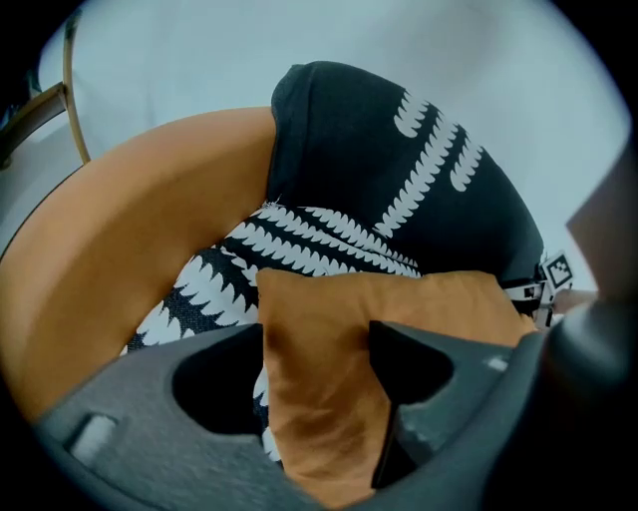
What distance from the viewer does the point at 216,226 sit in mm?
176

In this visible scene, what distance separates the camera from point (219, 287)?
0.463ft

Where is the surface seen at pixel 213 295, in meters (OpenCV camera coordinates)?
(-0.109, 0.045, 0.134)

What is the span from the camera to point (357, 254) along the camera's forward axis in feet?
0.898

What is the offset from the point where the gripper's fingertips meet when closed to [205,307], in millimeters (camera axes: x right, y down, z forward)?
(-121, 1, 15)

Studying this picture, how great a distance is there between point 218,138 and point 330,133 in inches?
6.76

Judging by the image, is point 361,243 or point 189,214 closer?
point 189,214

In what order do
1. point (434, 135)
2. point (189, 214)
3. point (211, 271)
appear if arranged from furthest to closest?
point (434, 135)
point (211, 271)
point (189, 214)

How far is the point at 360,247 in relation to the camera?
0.295 metres

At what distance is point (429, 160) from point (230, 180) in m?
0.302

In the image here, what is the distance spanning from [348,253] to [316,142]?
202mm

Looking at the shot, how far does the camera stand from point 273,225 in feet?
0.814

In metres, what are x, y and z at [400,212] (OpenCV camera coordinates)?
(0.150, -0.076, 0.255)

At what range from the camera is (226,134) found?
128 mm

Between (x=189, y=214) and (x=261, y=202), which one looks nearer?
(x=189, y=214)

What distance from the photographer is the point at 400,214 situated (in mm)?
258

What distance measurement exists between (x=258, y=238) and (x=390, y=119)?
0.933ft

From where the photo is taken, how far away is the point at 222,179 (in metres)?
0.147

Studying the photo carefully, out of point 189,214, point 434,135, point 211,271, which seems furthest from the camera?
point 434,135

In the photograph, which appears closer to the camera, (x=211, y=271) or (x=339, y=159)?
(x=211, y=271)

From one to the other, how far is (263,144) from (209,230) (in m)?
0.139

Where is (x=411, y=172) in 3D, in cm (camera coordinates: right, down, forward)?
(15.5, -13.7, 21.4)

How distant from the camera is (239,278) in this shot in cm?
15.7

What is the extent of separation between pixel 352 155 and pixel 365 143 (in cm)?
2.9

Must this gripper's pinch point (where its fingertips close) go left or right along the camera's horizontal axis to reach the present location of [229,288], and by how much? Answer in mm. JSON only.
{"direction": "left", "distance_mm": 103}

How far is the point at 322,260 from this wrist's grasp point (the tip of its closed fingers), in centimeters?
14.3
